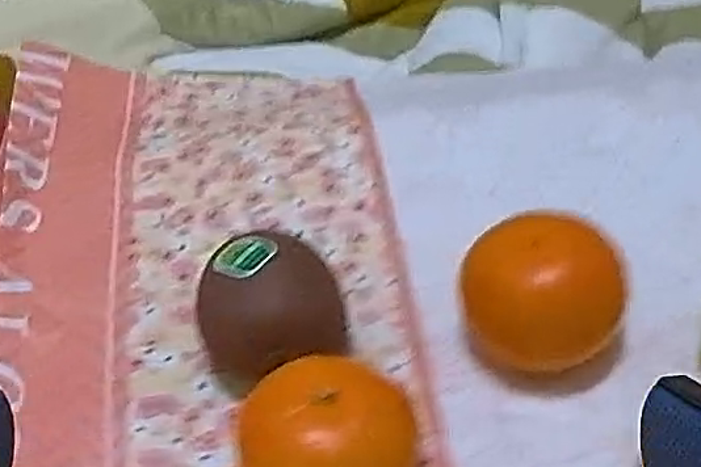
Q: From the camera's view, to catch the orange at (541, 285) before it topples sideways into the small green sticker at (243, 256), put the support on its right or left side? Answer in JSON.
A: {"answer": "left"}
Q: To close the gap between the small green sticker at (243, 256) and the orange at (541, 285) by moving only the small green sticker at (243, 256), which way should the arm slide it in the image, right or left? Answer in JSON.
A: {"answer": "right"}
